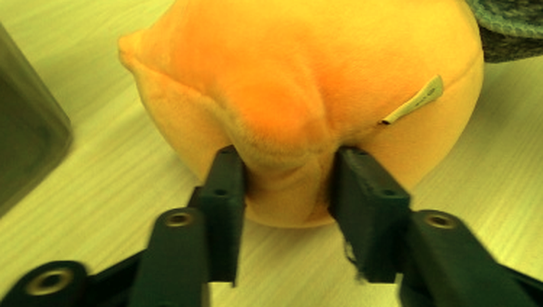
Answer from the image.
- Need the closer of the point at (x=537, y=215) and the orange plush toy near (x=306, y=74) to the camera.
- the orange plush toy near (x=306, y=74)
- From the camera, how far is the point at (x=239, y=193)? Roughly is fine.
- approx. 8 cm
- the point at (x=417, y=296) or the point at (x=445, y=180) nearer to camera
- the point at (x=417, y=296)
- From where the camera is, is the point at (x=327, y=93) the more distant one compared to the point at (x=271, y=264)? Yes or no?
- no
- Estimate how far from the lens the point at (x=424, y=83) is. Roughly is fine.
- approx. 9 cm
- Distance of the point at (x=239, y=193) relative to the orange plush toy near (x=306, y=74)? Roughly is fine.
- approx. 4 cm
